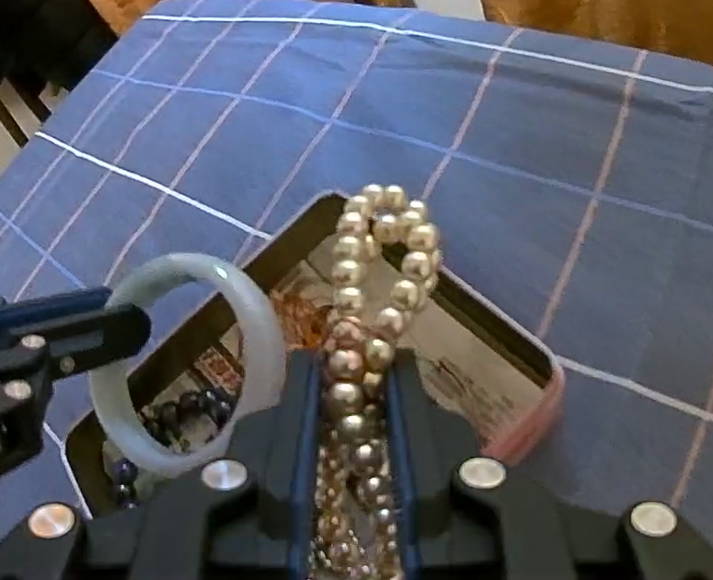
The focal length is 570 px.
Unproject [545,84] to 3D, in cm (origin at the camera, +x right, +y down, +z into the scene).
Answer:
(11.6, -12.3, 31.3)

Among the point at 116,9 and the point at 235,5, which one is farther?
the point at 116,9

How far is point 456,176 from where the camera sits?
1.015 feet

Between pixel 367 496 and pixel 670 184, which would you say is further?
pixel 670 184

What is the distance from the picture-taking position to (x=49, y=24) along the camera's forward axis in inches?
35.00

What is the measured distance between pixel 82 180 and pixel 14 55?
0.70 meters

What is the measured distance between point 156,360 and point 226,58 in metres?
0.29

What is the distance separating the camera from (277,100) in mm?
389

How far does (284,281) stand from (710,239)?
224mm

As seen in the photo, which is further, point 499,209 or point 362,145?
point 362,145

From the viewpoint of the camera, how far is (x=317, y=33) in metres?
0.41

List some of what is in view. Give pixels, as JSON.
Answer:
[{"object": "pearl strand", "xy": [375, 294]}]

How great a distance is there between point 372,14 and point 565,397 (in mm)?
320

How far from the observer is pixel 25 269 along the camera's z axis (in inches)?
15.93

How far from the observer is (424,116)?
33.7 cm

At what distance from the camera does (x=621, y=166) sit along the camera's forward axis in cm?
27.5

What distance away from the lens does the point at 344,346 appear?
11.5 centimetres

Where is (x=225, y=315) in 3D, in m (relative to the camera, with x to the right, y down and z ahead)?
(-0.067, 0.014, 0.286)
